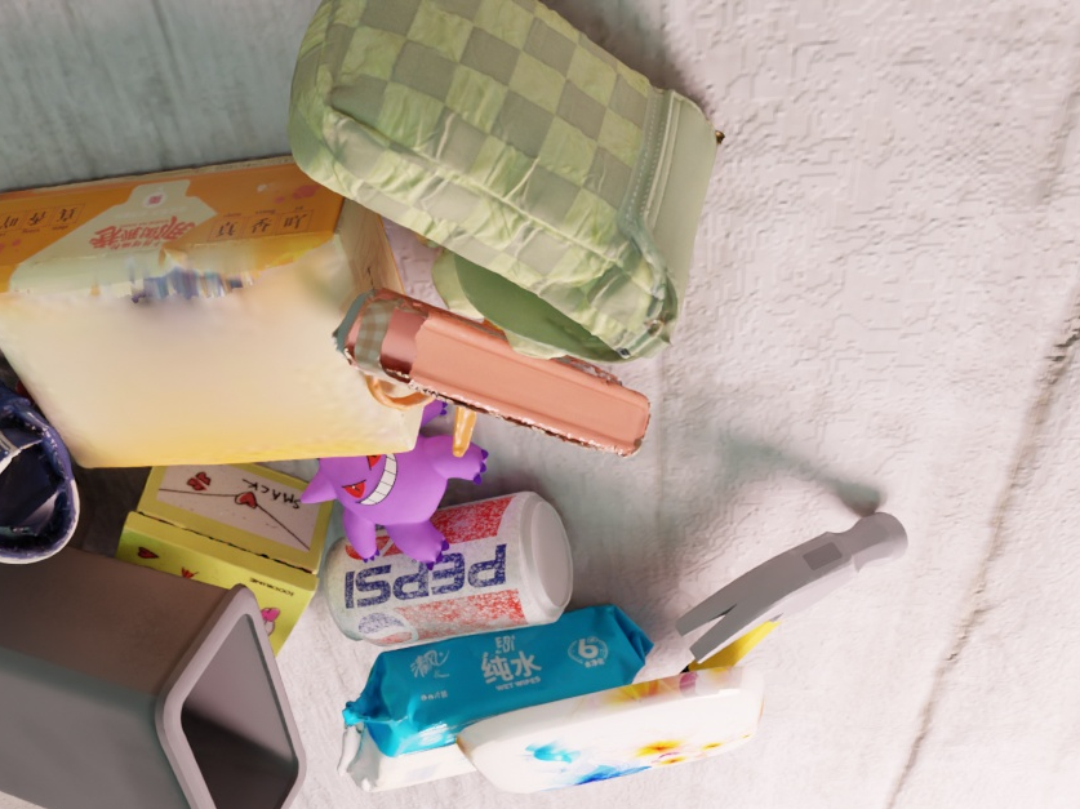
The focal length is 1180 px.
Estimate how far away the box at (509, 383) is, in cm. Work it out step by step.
Edges: (342, 320), (649, 425)
Physical span ≈ 15.2 cm
Apparent span = √((649 - 342)² + (425 - 320)²) = 324 px
Distance from the camera = focal length × physical span / apparent span = 1180 × 15.2 / 324 = 55.4 cm
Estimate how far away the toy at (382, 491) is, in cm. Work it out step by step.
Edges: (310, 480), (480, 480)
Physical span ≈ 9.6 cm
Apparent span = 480 - 310 = 170 px
Distance from the camera = focal length × physical span / apparent span = 1180 × 9.6 / 170 = 66.6 cm
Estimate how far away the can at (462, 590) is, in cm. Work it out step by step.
Edges: (320, 589), (570, 548)
Physical span ≈ 15.3 cm
Apparent span = √((570 - 320)² + (589 - 548)²) = 253 px
Distance from the camera = focal length × physical span / apparent span = 1180 × 15.3 / 253 = 71.4 cm
